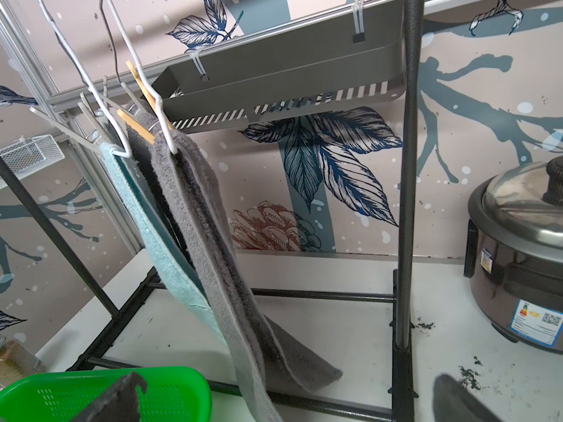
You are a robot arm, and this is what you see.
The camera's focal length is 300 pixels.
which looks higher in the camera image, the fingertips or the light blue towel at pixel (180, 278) the light blue towel at pixel (180, 278)
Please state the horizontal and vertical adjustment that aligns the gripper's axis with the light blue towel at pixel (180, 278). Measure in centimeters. left: 12.0 cm, down: 11.4 cm
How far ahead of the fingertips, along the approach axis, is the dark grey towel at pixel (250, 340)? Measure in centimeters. 11.7 cm
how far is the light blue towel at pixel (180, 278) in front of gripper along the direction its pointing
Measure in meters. 0.208 m
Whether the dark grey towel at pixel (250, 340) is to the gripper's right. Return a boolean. false
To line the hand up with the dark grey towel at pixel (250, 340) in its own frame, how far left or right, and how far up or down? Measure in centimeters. left: 3.0 cm, down: 10.6 cm
